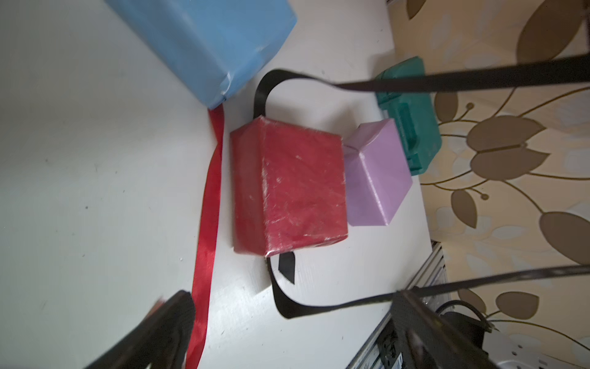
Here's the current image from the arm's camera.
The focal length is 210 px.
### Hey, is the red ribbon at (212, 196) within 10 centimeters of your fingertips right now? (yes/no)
no

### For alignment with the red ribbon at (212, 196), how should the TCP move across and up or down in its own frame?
left 9.8 centimeters and down 3.4 centimeters

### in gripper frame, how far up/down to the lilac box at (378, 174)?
down 4.6 centimeters

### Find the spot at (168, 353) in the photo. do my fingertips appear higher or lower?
higher

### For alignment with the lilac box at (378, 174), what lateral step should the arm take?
right 13.2 centimeters

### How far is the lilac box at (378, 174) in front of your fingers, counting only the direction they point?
23.4 centimeters

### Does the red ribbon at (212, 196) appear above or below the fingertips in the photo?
above

